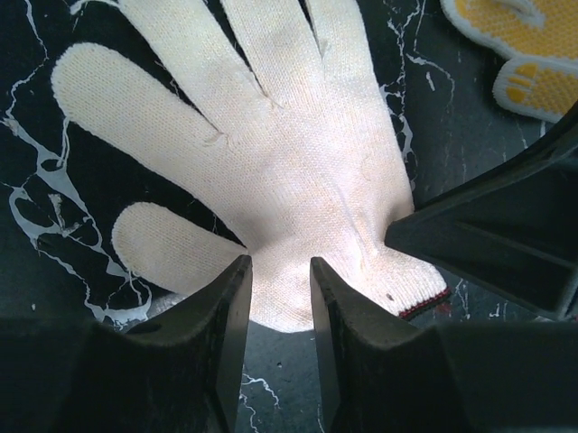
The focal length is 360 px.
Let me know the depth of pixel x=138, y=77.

about 13.2cm

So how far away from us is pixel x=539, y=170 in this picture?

about 14.0cm

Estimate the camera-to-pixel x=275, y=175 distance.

about 15.7cm

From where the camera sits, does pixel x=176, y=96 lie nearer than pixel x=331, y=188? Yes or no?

yes

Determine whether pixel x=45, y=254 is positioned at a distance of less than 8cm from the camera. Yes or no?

no

